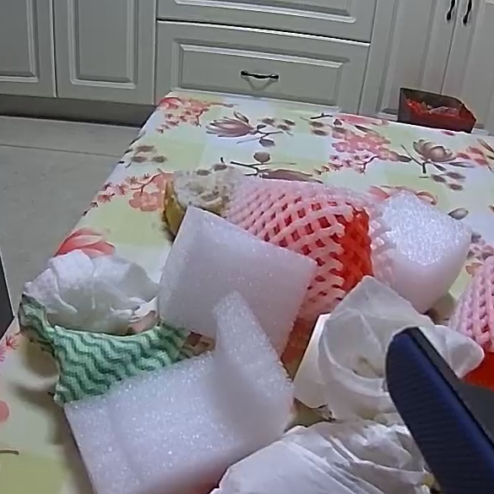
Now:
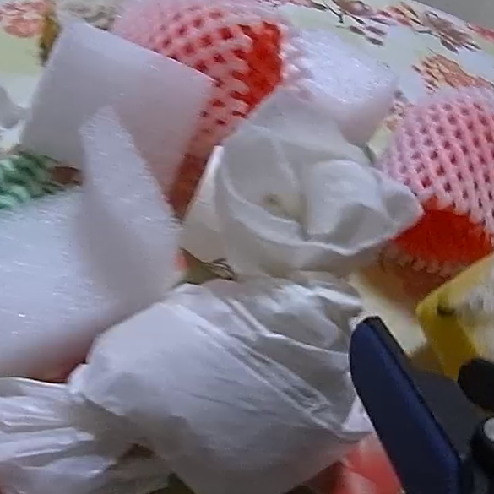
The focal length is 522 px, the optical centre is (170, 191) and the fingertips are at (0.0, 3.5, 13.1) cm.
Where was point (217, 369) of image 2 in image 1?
[320, 487]
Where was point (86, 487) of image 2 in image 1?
out of view
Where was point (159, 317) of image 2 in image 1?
[277, 451]
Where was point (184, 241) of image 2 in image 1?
[296, 393]
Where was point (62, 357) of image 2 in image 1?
[201, 483]
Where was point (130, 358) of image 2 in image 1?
[255, 481]
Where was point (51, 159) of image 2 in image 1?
[186, 329]
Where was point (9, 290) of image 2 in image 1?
[159, 433]
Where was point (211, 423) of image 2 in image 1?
out of view
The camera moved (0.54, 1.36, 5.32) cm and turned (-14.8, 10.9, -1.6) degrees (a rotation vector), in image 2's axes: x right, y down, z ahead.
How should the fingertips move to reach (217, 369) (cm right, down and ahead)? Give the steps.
Same point in image 1: (320, 487)
Lens distortion: too large to triangulate
Estimated depth ≈ 12.7 cm
Right of the camera ≈ 1.2 cm
Down from the camera ≈ 4.5 cm
From the fingertips = (right, down, depth) - fingertips = (1.2, 4.5, 12.7) - (0.0, 3.5, 13.1) = (1.2, 1.0, -0.4) cm
Between the fingers? yes
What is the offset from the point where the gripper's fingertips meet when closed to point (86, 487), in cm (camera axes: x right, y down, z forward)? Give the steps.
Same point in image 1: out of view, so can't triangulate
Estimated depth ≈ 13.3 cm
Right of the camera ≈ -2.4 cm
Down from the camera ≈ 8.6 cm
From the fingertips = (right, down, depth) - fingertips = (-2.4, 8.6, 13.3) - (0.0, 3.5, 13.1) = (-2.4, 5.1, 0.2) cm
Between the fingers? no
